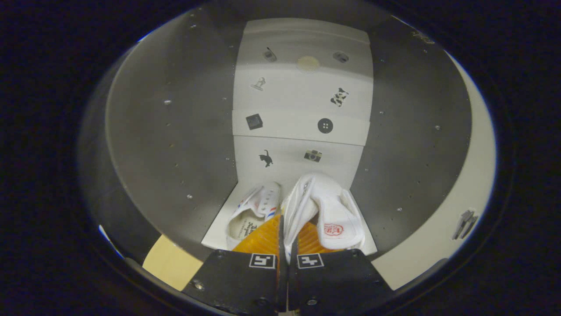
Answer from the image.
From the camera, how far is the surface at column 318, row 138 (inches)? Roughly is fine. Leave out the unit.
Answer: 13
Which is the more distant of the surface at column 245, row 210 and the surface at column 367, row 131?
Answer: surface at column 367, row 131
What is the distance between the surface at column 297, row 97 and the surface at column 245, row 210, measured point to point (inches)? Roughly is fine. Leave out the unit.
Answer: 12
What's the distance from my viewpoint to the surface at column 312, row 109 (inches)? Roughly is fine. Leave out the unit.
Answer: 12
